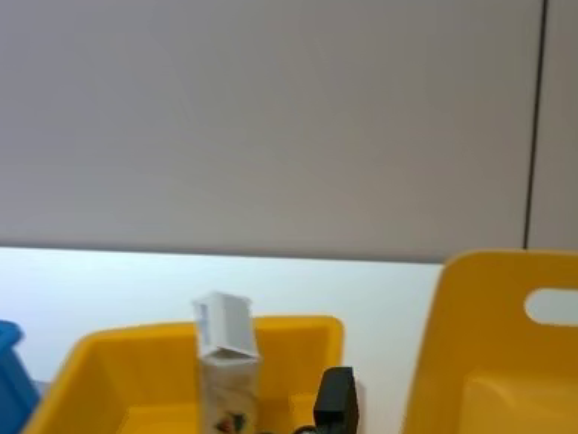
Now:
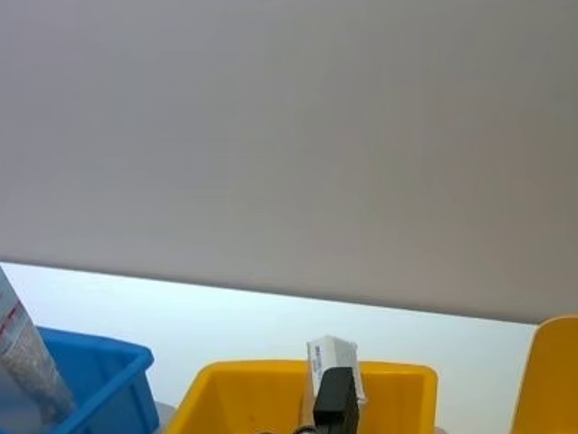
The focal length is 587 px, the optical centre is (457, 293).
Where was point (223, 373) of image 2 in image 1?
[105, 344]
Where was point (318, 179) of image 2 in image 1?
[202, 119]
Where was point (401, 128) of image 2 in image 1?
[288, 56]
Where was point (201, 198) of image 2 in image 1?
[70, 149]
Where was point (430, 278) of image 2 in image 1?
[338, 221]
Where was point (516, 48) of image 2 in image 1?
out of view
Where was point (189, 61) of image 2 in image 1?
out of view
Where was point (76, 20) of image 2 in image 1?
out of view
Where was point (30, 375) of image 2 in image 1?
out of view
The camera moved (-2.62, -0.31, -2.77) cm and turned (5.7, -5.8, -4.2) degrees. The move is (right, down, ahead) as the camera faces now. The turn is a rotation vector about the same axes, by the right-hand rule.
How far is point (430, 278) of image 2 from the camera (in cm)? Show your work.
Same point in image 1: (338, 221)
Lens distortion: small
With the camera's turn undone = (338, 221) rotated by (-5.7, 5.8, 4.2) degrees = (403, 274)
Disparity in x = 403 − 430 = -27 px
Pixels from centre = 403 − 457 = -54 px
Depth = (focal length × move right − pixels from centre × move ahead) / disparity = (587 × (-2.62) − (-54) × (-2.77)) / (-27) = (-1537.94 − 149.58) / (-27) = -1687.52 / (-27) = 62.5 cm
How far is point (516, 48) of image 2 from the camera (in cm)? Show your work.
Same point in image 1: out of view, so can't triangulate
Depth ≈ 49.2 cm
